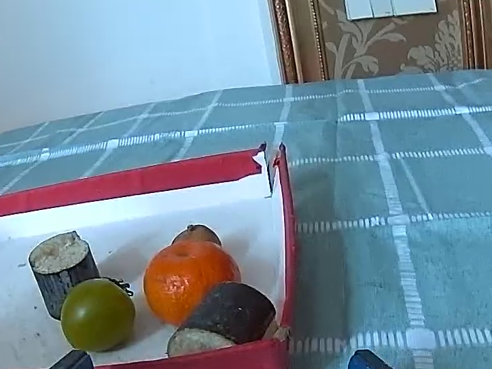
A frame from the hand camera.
- Am I right that the green tomato at pixel 99,310 is wider than 1.7 centimetres? (yes/no)
- yes
